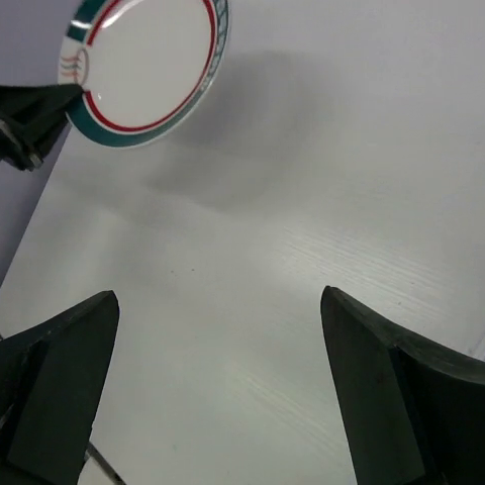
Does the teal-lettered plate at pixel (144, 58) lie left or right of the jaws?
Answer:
left
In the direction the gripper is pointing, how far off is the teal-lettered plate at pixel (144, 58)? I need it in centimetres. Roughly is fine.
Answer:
It's 31 cm.
